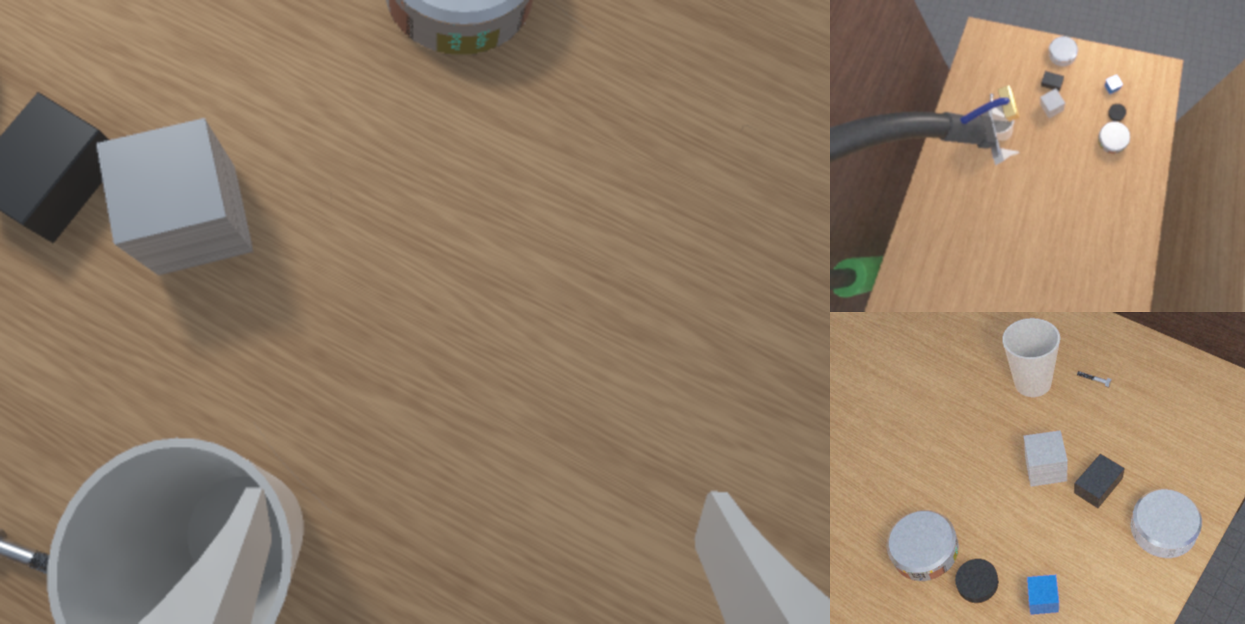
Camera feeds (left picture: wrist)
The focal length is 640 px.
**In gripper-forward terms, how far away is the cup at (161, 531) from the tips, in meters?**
It's 0.113 m.

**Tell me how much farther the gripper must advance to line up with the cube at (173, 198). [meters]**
Around 0.193 m to go.

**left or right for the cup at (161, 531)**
From what I can see, left.

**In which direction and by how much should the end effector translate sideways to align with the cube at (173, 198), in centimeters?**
It's 12.5 cm to the left.

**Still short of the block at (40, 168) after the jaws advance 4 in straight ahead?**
yes

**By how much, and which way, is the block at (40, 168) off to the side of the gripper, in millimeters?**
For the block at (40, 168): 201 mm to the left.

